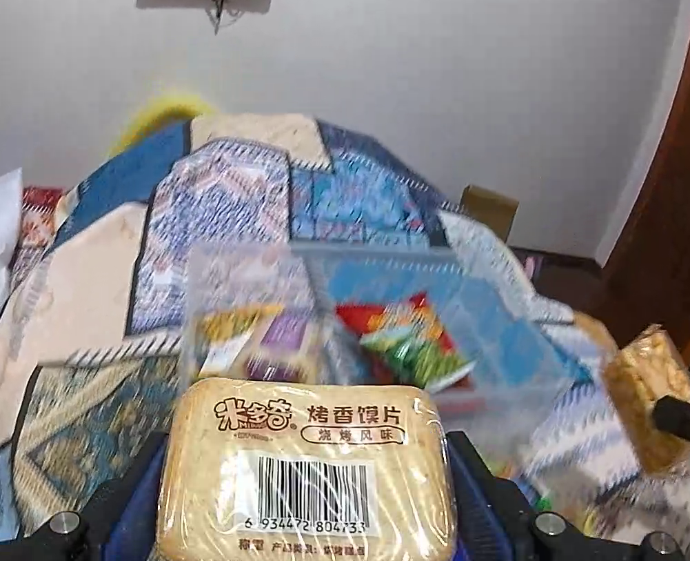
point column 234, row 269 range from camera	39.9 cm.
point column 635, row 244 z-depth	179.2 cm.
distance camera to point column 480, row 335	40.0 cm.
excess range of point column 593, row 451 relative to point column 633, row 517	6.5 cm.
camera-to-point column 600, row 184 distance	179.1 cm.
